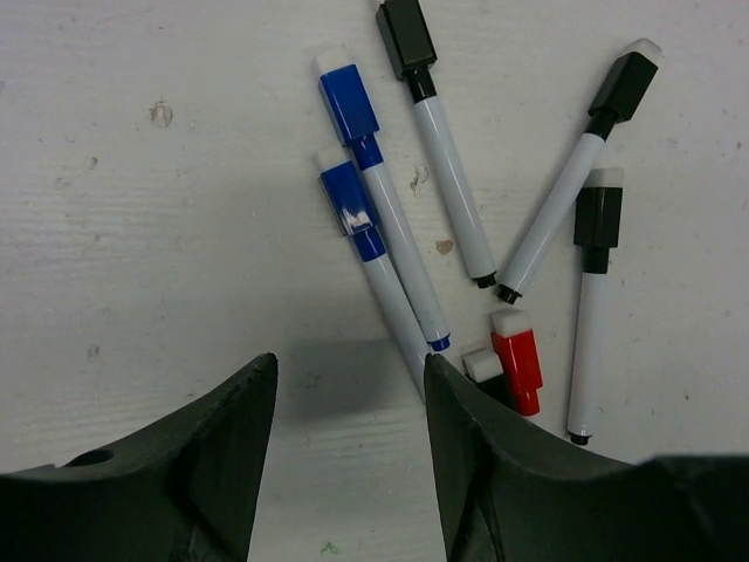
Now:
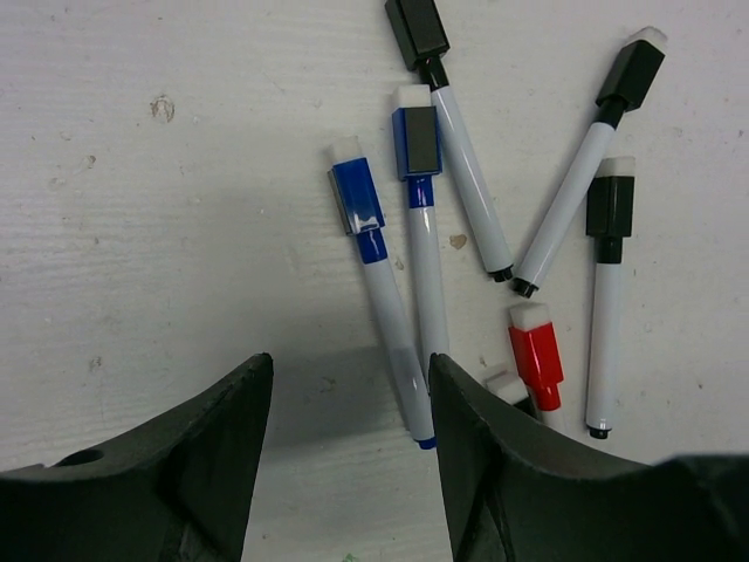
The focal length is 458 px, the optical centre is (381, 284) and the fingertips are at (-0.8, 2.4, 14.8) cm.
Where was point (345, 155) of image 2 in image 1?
[335, 161]
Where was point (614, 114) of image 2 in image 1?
[605, 125]
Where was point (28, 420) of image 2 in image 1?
[31, 403]
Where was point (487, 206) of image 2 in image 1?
[471, 214]
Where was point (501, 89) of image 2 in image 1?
[491, 99]
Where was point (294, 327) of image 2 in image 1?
[286, 322]
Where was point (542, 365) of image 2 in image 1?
[521, 371]
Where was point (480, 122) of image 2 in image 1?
[469, 131]
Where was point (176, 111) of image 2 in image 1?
[173, 117]
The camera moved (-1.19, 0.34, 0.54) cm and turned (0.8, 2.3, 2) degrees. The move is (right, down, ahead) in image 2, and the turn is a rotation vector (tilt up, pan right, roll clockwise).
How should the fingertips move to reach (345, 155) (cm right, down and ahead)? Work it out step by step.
In image 1: (335, 161)
Lens distortion: small
With the camera's turn undone = (335, 161) rotated by (-0.8, -2.3, -2) degrees = (312, 169)
Shift in x = 312 − 345 = -33 px
Pixels from centre = 312 − 381 = -69 px
Depth = (focal length × move right − pixels from centre × move ahead) ÷ shift = (458 × (-1.19) − (-69) × 0.54) ÷ (-33) = (-545.02 − (-37.26)) ÷ (-33) = -507.76 ÷ (-33) = 15.4 cm
Right of the camera = (x − centre x) × depth ÷ focal length = (345 − 381) × 15.4 ÷ 458 = -1.2 cm
Down from the camera = (y − centre y) × depth ÷ focal length = (155 − 284) × 15.4 ÷ 458 = -4.3 cm
From the fingertips = (right, down, depth) − fingertips = (-1.2, -4.3, 15.4) − (-0.8, 2.4, 14.8) = (-0.4, -6.7, 0.6) cm
Between the fingers? no
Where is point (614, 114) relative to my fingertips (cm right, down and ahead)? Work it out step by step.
In image 1: (605, 125)
Lens distortion: small
With the camera's turn undone = (605, 125) rotated by (-0.8, -2.3, -2) degrees = (576, 128)
Shift in x = 576 − 614 = -38 px
Pixels from centre = 576 − 381 = 195 px
Depth = (focal length × move right − pixels from centre × move ahead) ÷ shift = (458 × (-1.19) − 195 × 0.54) ÷ (-38) = (-545.02 − 105.3) ÷ (-38) = -650.32 ÷ (-38) = 17.1 cm
Right of the camera = (x − centre x) × depth ÷ focal length = (614 − 381) × 17.1 ÷ 458 = 8.7 cm
Down from the camera = (y − centre y) × depth ÷ focal length = (114 − 284) × 17.1 ÷ 458 = -6.3 cm
From the fingertips = (right, down, depth) − fingertips = (8.7, -6.3, 17.1) − (-0.8, 2.4, 14.8) = (9.5, -8.7, 2.3) cm
Between the fingers? no
